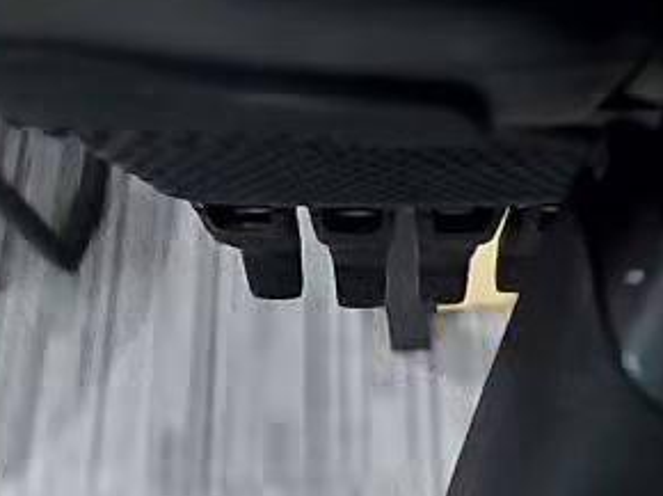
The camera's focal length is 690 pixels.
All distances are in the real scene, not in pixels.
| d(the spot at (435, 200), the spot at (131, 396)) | 66 centimeters |
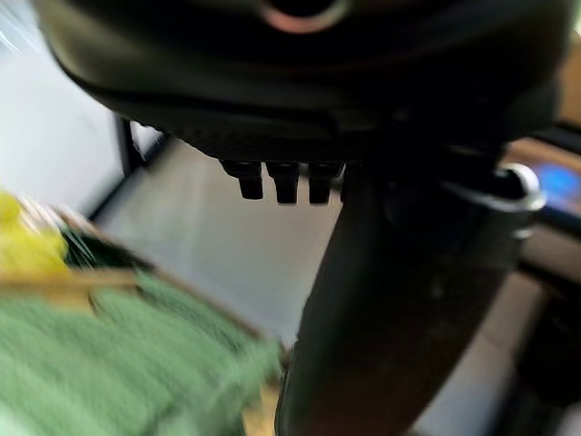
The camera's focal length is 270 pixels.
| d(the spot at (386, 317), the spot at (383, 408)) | 4 centimeters |
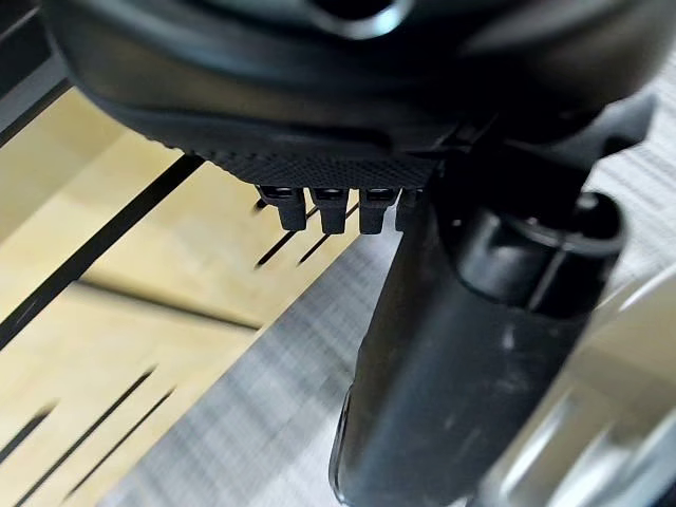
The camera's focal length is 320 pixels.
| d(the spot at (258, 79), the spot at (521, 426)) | 8 centimeters |
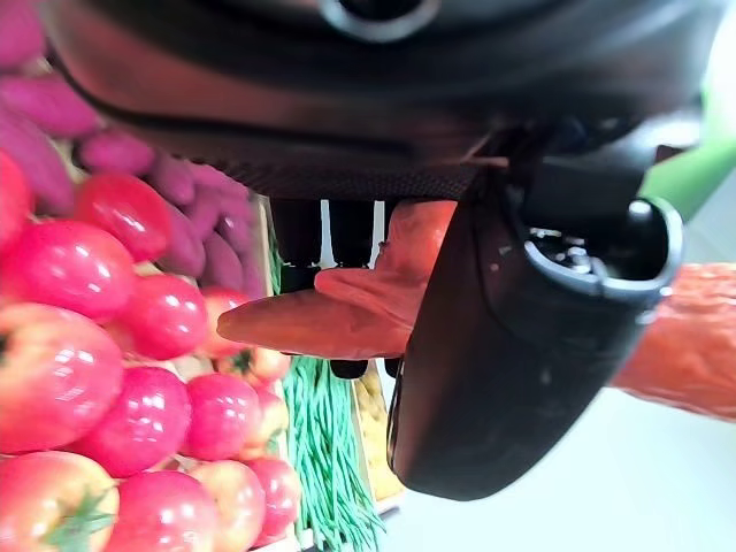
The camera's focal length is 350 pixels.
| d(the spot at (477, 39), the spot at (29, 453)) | 25 centimeters |
